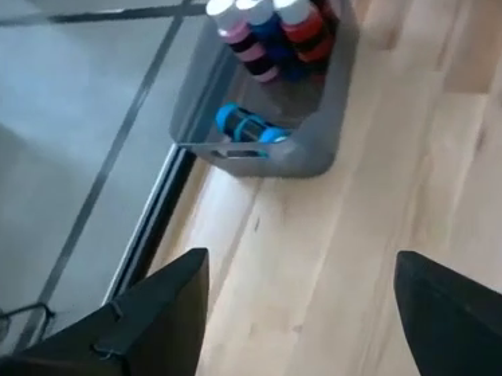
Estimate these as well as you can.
Operator: Does the ray from the fingers go within 48 millimeters of the white cap at (x=291, y=2)?
Robot: No.
Operator: how far in front of the tool tip is the grey bin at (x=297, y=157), along the approach
Robot: 268 millimeters.
Operator: Hey, is the hand aimed at the grey bin to within about 19 millimeters?
Robot: No.
Operator: For this image, determine the depth of the white cap at (x=291, y=2).
Robot: 356 millimeters.
